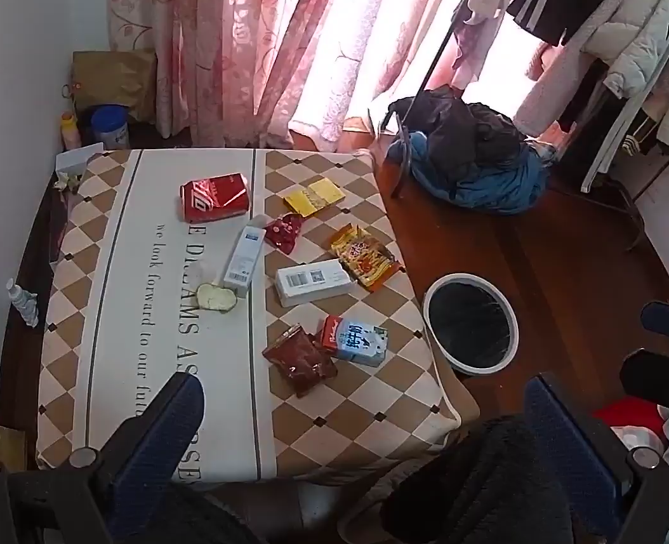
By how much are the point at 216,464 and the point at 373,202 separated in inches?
20.11

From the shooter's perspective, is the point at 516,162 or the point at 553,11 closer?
the point at 553,11

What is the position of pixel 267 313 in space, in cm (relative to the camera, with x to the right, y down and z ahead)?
(-9.5, 5.9, 54.4)

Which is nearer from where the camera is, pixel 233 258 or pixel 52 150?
pixel 233 258

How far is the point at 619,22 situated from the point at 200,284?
1.280 m

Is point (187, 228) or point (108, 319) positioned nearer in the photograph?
point (108, 319)

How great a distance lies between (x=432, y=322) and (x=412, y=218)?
45.9 cm

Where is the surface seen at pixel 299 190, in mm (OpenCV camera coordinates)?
(-62, -145, 682)

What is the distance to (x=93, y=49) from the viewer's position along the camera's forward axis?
94.2cm

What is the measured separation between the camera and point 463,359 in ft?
3.281

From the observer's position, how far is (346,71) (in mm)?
1124

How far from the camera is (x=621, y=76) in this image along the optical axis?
767mm

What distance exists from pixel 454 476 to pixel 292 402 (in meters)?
0.250

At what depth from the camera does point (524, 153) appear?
124.8 centimetres

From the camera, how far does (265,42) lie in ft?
3.282

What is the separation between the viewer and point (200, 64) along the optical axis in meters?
0.893

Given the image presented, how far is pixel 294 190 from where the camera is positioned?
26.72 inches

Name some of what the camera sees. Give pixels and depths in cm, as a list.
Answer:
- milk carton (357, 339): 51.8 cm
- bench (105, 339): 45.9 cm
- brown wrapper (298, 358): 49.9 cm
